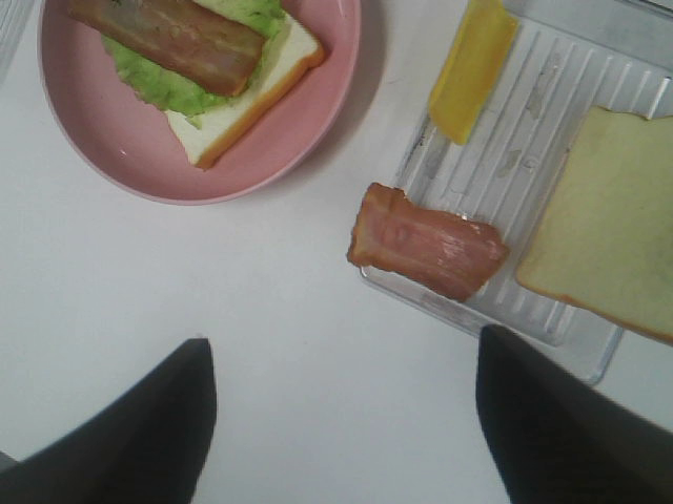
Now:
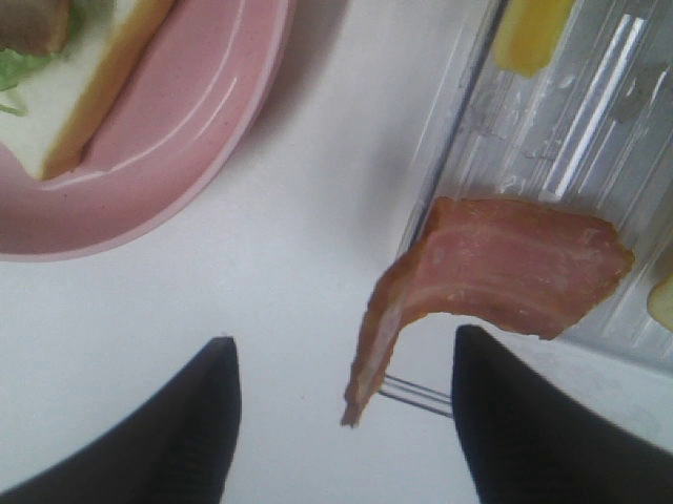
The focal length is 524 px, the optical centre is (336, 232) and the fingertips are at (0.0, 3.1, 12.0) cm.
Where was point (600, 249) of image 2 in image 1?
[490, 242]
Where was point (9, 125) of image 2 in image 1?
[191, 133]
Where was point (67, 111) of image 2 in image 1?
[222, 131]
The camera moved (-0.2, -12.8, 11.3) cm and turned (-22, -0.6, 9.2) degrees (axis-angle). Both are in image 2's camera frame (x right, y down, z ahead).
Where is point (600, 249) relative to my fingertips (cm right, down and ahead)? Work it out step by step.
Match in image 1: (490, 242)
Lens distortion: small
Without the rotation = (490, 242) rotated by (22, 0.6, -9.2) degrees = (491, 4)
Disparity in y = 4 - 249 = -245 px
Pixels from centre = 4 - 232 = -228 px
Depth = (focal length * move down - pixels from centre * move ahead) / disparity = (524 * (-12.8) - (-228) * 11.3) / (-245) = (-6707.2 - (-2576.4)) / (-245) = -4130.8 / (-245) = 16.9 cm
Right of the camera = (x - centre x) * depth / focal length = (600 - 336) * 16.9 / 524 = 8.5 cm
Down from the camera = (y - centre y) * depth / focal length = (249 - 232) * 16.9 / 524 = 0.5 cm
From the fingertips = (right, down, depth) - fingertips = (8.5, 0.5, 16.9) - (0.0, 3.1, 12.0) = (8.5, -2.6, 4.9) cm
Would closing now pinch that exact spot? no
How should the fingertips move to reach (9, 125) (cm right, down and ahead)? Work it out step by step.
Match in image 1: (191, 133)
Lens distortion: small
Without the rotation = (191, 133) rotated by (22, 0.6, -9.2) degrees = (141, -72)
Disparity in y = -72 - 125 = -197 px
Pixels from centre = -72 - 232 = -304 px
Depth = (focal length * move down - pixels from centre * move ahead) / disparity = (524 * (-12.8) - (-304) * 11.3) / (-197) = (-6707.2 - (-3435.2)) / (-197) = -3272 / (-197) = 16.6 cm
Right of the camera: about -10.2 cm
Down from the camera: about -3.4 cm
From the fingertips = (right, down, depth) - fingertips = (-10.2, -3.4, 16.6) - (0.0, 3.1, 12.0) = (-10.2, -6.5, 4.6) cm
Would closing now pinch that exact spot? no
